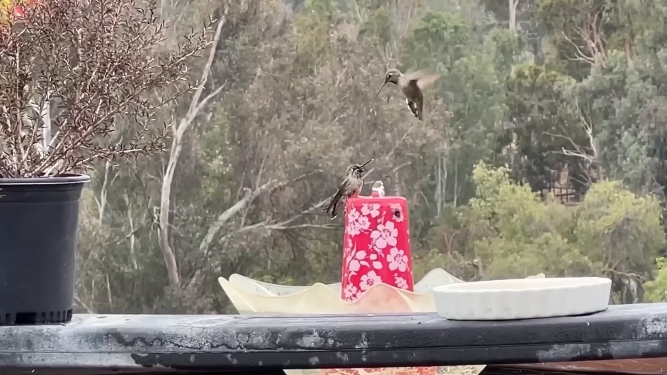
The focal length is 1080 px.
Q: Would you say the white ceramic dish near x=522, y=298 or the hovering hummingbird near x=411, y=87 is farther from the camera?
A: The hovering hummingbird, I'd say.
